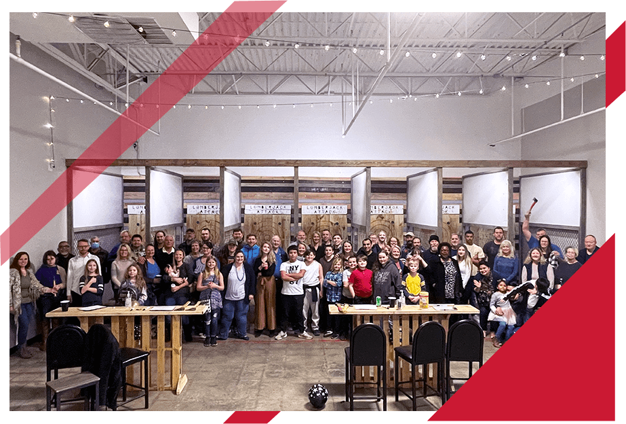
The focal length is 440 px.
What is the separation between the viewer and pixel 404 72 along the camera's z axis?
32.6 ft

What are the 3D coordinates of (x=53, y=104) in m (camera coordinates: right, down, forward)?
(-4.18, -1.73, 7.09)

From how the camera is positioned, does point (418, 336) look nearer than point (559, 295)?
Yes

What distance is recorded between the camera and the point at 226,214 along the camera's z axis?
7711mm

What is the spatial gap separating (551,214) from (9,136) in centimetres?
880

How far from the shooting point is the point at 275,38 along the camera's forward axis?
26.1 feet

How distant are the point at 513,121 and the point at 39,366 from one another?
10.5 metres

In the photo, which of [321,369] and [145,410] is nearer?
[145,410]

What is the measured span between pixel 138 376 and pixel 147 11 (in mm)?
4358

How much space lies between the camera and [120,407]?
439cm

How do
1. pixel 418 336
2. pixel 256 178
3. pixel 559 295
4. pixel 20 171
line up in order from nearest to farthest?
pixel 418 336, pixel 559 295, pixel 20 171, pixel 256 178

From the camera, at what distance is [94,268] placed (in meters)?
5.92

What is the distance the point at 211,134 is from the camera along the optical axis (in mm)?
10508

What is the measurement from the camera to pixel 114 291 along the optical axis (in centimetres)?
642

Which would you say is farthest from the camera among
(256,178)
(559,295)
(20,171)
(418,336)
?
(256,178)

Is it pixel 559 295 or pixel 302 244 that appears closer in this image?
pixel 559 295

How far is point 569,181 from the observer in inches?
306

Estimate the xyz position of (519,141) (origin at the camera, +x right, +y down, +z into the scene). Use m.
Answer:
(5.02, -1.71, 10.70)

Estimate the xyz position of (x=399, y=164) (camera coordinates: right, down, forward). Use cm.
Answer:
(146, -81, 743)

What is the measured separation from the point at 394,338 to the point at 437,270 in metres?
1.81

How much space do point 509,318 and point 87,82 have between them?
8.51 meters

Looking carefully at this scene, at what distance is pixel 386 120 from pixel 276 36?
12.3 ft

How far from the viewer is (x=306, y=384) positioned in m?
4.95
